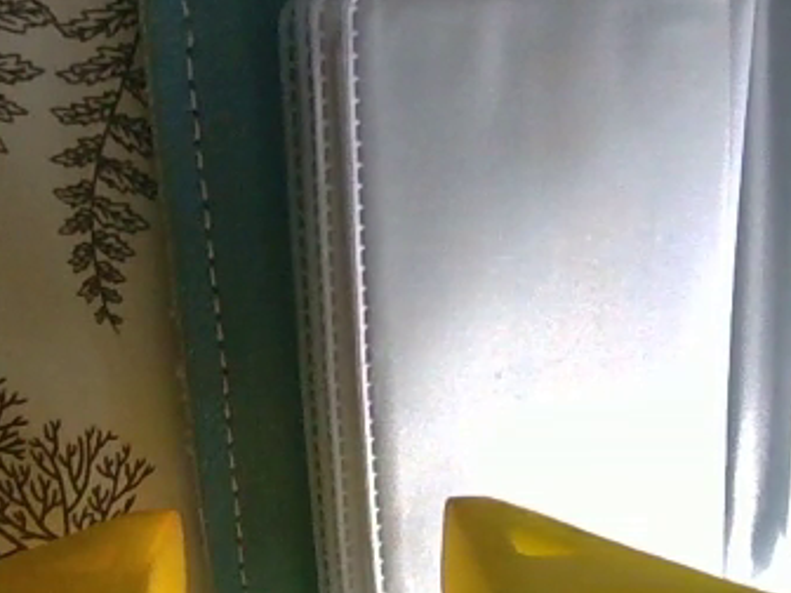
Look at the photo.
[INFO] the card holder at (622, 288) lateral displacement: 1.5 inches right
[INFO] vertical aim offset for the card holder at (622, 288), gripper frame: 0.6 inches up
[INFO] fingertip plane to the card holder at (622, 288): 1.0 inches
